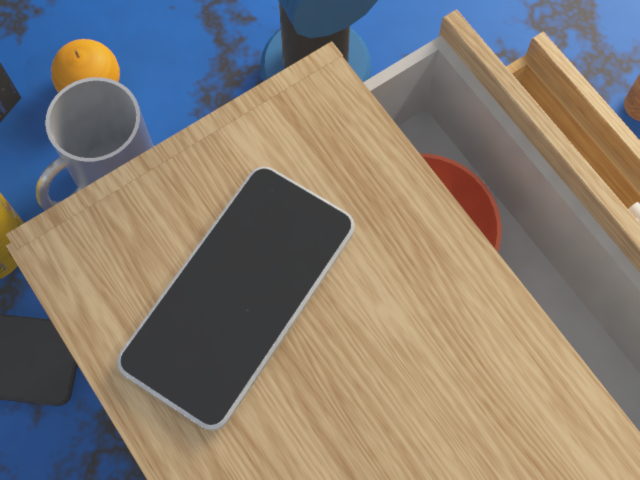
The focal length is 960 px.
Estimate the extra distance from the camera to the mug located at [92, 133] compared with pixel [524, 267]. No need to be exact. around 6 in
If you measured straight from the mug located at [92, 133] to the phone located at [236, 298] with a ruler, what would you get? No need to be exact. around 14 in
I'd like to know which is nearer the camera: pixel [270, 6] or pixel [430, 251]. pixel [430, 251]
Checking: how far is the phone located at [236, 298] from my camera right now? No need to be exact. around 22 in
